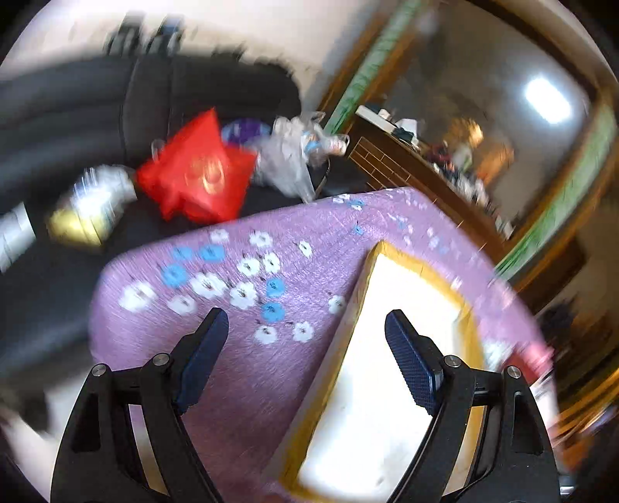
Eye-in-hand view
Query: What's the 3D distance the box at x=367, y=374 to the purple floral cloth at x=240, y=309 in cm?
Result: About 11.9 cm.
Query: Camera distance of the purple floral cloth at x=240, y=309 in cm?
Result: About 17.2 cm.
Query: Measure how far the spot at x=382, y=148 and the spot at x=139, y=130 are from each other. (in cm)
Result: About 123.4 cm.
Query: What's the distance to the spot at x=139, y=130 from the camera position in cm?
Result: About 59.7 cm.
